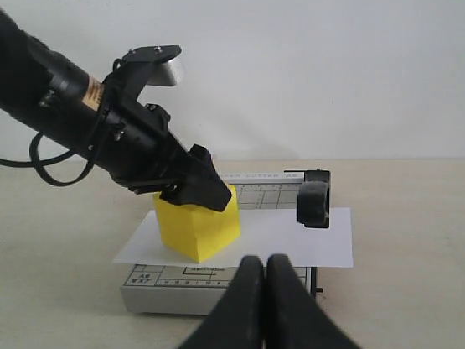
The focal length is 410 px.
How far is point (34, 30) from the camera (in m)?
0.676
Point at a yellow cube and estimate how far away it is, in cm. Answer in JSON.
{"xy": [196, 231], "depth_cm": 39.6}
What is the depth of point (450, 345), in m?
0.350
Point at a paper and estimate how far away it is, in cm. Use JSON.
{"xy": [271, 231], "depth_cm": 45.4}
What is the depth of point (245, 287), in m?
0.095
